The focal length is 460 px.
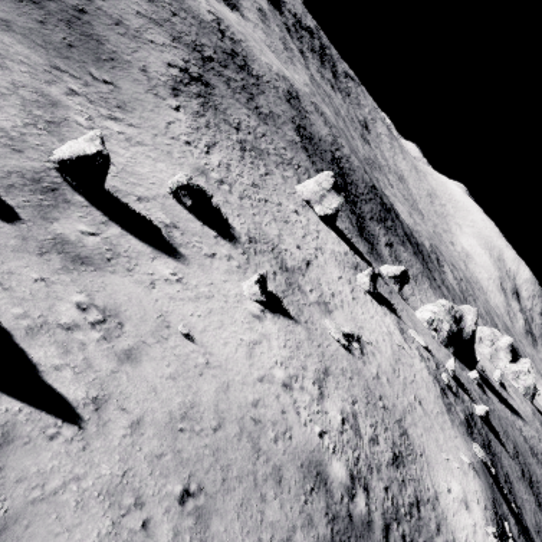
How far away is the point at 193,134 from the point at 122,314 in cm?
2989

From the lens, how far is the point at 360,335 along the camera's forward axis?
32.5m

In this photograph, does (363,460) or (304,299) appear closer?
(363,460)

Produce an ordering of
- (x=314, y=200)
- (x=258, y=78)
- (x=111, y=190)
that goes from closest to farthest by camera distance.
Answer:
(x=111, y=190)
(x=314, y=200)
(x=258, y=78)

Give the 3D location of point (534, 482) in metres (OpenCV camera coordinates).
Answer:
(30.19, 24.06, 50.78)

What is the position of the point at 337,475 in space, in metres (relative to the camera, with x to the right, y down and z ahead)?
(2.51, 7.33, 17.10)

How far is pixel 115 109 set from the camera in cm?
3361

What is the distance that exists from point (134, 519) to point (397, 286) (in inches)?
2390

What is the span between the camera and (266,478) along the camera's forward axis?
13854 mm

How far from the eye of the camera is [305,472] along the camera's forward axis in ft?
51.3

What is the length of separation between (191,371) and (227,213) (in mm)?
18917

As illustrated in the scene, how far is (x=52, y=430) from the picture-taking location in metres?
9.94

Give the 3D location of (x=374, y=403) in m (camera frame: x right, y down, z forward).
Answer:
(5.86, 7.24, 25.51)

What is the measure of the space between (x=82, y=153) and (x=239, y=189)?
71.2ft

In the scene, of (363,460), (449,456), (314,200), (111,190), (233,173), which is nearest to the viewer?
(363,460)

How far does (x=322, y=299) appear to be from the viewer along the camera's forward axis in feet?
112

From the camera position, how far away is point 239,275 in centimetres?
2620

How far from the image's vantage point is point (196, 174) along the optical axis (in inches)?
1407

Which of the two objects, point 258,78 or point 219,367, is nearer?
point 219,367

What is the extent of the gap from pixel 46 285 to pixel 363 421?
15.4 metres

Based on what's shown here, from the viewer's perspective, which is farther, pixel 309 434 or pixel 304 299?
pixel 304 299

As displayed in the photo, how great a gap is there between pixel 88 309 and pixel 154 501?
584 centimetres

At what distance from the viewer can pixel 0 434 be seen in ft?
30.0
